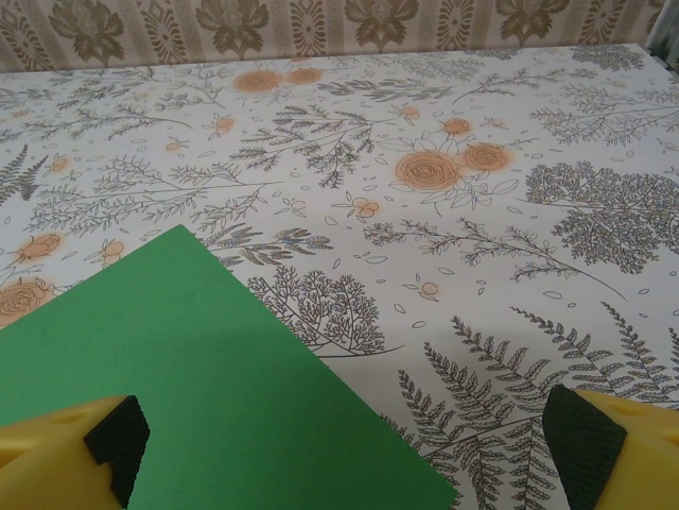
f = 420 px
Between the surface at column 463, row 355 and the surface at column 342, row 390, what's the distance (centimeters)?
5.5 cm
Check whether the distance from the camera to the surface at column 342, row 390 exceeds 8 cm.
yep
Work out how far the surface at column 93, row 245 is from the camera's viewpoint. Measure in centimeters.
23.6 cm
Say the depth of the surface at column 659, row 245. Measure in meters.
0.219 m
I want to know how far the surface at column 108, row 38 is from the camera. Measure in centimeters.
40.2 cm
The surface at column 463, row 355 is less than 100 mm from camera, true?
nope
